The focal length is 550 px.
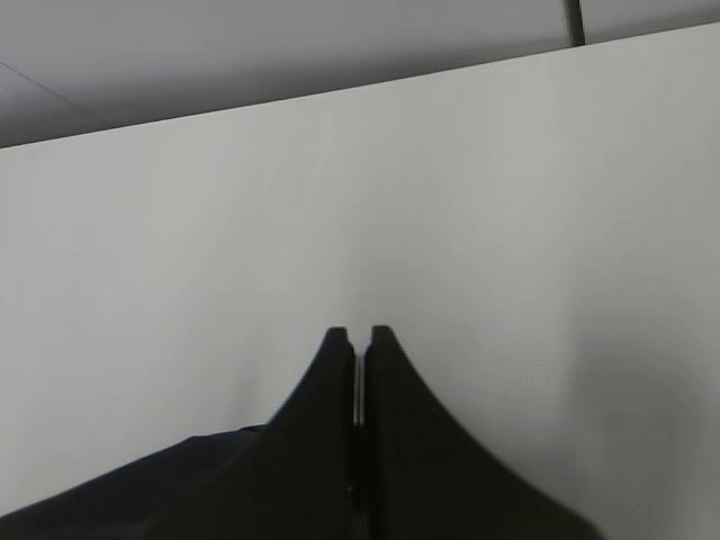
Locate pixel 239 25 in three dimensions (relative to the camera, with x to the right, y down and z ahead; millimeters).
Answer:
(-74, -134, 334)

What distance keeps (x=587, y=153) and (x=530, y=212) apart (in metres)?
0.037

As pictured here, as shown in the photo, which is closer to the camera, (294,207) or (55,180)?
(294,207)

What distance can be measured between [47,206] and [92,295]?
0.095m

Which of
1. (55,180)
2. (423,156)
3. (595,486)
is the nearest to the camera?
(595,486)

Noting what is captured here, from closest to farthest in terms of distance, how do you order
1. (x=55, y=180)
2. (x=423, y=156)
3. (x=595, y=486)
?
(x=595, y=486), (x=423, y=156), (x=55, y=180)

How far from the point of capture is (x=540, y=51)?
1.008ft

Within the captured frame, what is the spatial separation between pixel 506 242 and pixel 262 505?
0.218 meters

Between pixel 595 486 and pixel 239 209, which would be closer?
pixel 595 486

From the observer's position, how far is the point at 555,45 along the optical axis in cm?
30.2

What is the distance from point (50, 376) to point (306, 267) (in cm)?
19.5

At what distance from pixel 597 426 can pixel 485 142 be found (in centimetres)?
14.2

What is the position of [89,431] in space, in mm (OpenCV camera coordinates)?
(-164, 110, 335)

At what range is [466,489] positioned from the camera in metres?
0.065

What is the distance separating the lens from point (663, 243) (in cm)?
23.3

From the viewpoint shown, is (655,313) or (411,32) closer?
(655,313)

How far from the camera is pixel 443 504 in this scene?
61 mm

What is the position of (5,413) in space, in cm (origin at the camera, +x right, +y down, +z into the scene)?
(-23.7, 10.9, 36.9)

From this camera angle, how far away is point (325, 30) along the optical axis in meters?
0.327

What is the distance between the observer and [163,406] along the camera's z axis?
0.317m

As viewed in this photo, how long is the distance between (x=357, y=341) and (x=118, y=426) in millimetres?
275

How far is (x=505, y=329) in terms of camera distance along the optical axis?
25.0cm

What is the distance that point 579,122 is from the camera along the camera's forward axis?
26.4 cm
